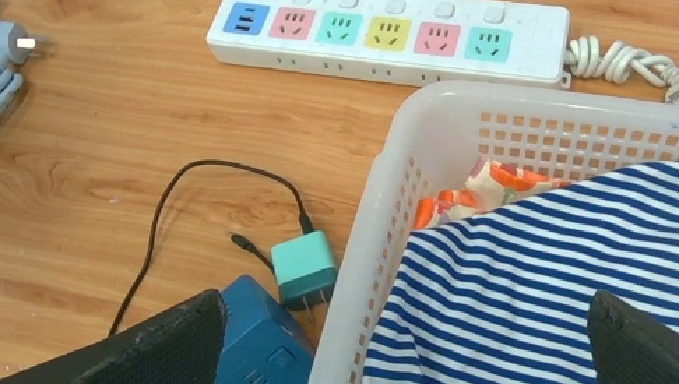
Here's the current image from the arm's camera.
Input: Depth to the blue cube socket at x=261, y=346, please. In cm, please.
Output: 35.4 cm
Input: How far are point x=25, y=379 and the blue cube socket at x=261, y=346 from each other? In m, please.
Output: 0.264 m
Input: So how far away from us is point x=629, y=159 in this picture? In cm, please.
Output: 35.8 cm
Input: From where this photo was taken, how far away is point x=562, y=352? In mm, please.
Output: 340 mm
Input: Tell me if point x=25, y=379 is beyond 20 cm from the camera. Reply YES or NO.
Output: NO
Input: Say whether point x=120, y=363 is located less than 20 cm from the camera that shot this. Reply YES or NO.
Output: YES
